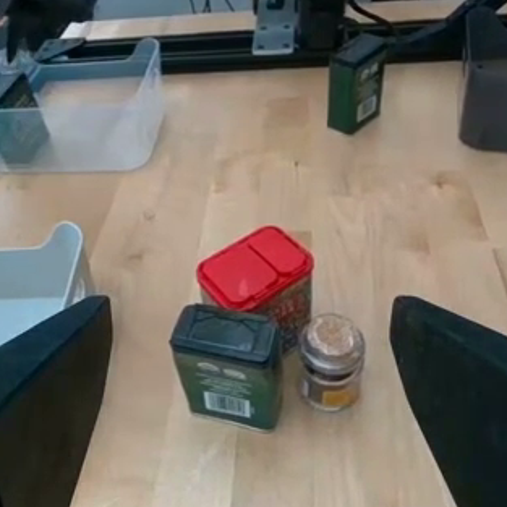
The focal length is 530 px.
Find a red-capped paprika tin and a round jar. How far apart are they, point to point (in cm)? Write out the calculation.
Red-capped paprika tin: at (256, 276), depth ≈ 31.6 cm
Round jar: at (332, 349), depth ≈ 29.9 cm
Gap in the image plane ≈ 5.8 cm
Depth gap = 31.6 − 29.9 = 1.7 cm
Total distance = √(gap in the image plane² + depth gap²) = √(5.8² + 1.7²) = 6.0 cm
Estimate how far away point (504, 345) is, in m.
0.079
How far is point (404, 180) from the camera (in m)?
0.479
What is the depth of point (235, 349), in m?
0.281
